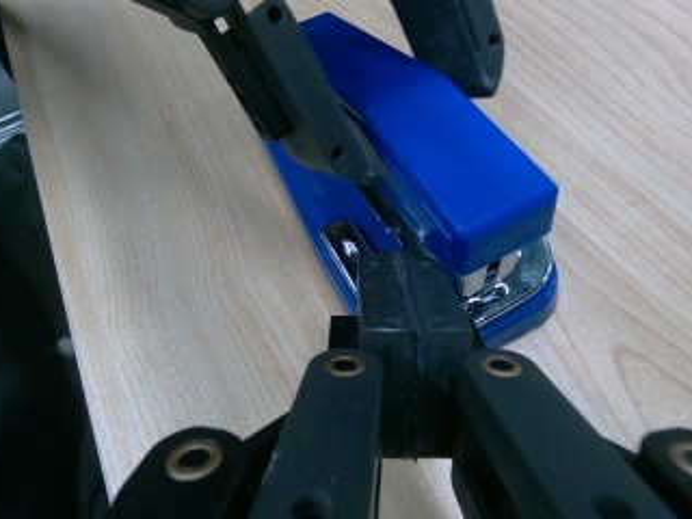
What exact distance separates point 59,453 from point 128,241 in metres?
0.079

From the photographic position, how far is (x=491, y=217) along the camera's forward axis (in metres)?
0.085

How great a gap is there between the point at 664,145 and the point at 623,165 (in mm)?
17

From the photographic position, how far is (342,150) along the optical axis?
0.098 meters

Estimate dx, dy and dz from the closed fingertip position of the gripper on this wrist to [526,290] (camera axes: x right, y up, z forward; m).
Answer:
(0.036, 0.000, 0.008)

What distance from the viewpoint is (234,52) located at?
0.311 feet

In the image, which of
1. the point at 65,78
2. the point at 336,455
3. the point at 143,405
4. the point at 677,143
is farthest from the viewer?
the point at 65,78

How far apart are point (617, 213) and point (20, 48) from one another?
0.272 m

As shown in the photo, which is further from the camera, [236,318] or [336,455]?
[236,318]

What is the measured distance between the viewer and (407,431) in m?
0.069

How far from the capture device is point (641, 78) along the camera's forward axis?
17.3cm

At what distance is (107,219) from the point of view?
16.7cm

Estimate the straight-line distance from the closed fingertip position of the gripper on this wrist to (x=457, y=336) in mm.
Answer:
49

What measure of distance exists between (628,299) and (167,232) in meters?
0.145

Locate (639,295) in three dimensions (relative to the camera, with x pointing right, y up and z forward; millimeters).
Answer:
(83, -10, 130)

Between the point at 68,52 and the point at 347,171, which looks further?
the point at 68,52

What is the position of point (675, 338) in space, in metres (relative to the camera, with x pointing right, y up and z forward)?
(0.088, -0.021, 0.123)

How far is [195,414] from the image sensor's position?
0.128m

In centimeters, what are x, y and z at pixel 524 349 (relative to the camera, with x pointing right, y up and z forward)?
(4.9, -2.4, 12.6)

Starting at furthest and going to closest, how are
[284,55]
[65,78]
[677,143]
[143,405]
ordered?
[65,78], [677,143], [143,405], [284,55]

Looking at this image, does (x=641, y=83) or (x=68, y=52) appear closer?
(x=641, y=83)

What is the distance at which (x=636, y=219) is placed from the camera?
14.3 cm

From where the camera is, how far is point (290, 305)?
5.56 inches

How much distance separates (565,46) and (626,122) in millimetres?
46

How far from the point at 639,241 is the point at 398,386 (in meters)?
0.111

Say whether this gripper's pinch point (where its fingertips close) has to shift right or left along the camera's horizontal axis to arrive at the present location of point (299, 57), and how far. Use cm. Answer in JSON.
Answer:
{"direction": "left", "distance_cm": 2.0}

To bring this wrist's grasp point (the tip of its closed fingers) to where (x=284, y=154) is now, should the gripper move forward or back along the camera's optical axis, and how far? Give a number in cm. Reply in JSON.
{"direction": "forward", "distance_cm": 4.9}
